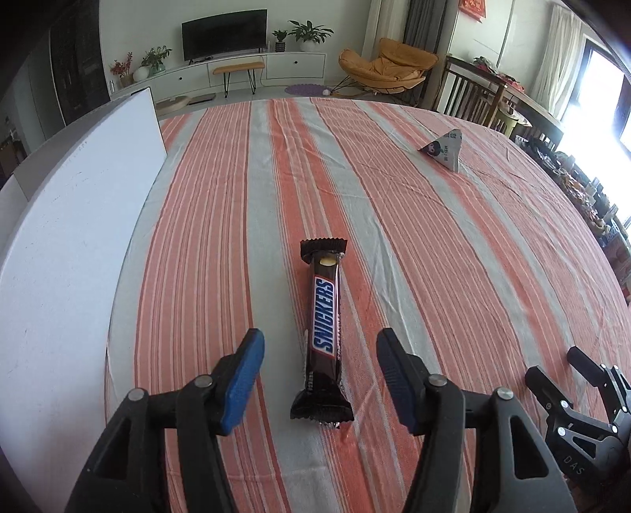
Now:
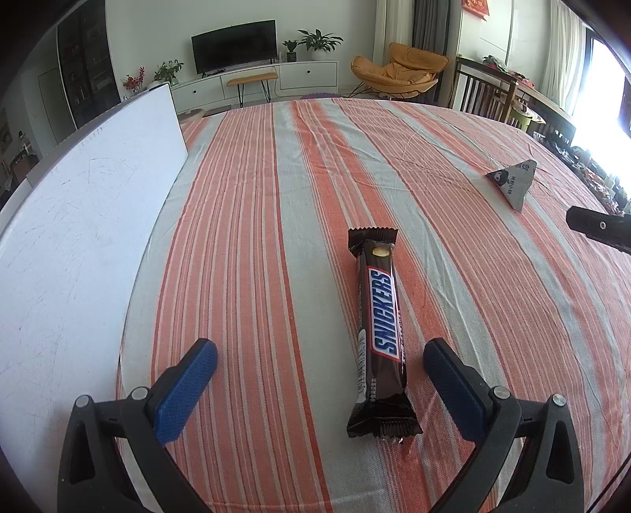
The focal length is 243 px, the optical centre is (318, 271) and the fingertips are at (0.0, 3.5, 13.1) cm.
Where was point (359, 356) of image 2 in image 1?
[303, 351]
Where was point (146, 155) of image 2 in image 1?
[126, 163]
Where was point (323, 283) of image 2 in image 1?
[278, 286]
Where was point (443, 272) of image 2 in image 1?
[390, 278]
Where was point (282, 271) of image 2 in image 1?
[244, 278]
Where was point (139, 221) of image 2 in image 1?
[120, 226]
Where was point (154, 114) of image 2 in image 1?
[136, 122]
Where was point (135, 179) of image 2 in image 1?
[116, 187]
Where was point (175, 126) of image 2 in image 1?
[154, 129]
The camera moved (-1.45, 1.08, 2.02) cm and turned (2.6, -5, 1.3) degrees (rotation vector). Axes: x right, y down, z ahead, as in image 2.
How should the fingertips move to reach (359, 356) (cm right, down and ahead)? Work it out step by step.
Same point in image 1: (303, 351)
Lens distortion: too large to triangulate
Estimated depth ≈ 11.1 cm
Right of the camera ≈ 2.0 cm
Down from the camera ≈ 4.1 cm
Offset = (right, down, depth) - fingertips = (2.0, 4.1, 11.1) - (0.0, 3.5, 13.1) = (2.0, 0.6, -2.0) cm
Is that point where the fingertips would close? yes
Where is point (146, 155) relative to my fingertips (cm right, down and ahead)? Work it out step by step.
Same point in image 1: (126, 163)
Lens distortion: noticeable, but triangulation still works here
Without the rotation = (126, 163) rotated by (-2.6, 5, -1.3) degrees = (159, 186)
Parallax in y = 186 - 155 = 31 px
Pixels from centre = 186 - 271 = -85 px
Depth = (focal length × move down - pixels from centre × move ahead) / parallax = (243 × 1.08 - (-85) × 2.02) / 31 = (262.44 - (-171.7)) / 31 = 434.14 / 31 = 14.0 cm
Right of the camera ≈ -13.7 cm
Down from the camera ≈ -9.2 cm
Offset = (right, down, depth) - fingertips = (-13.7, -9.2, 14.0) - (0.0, 3.5, 13.1) = (-13.7, -12.7, 0.9) cm
Is that point where the fingertips would close? no
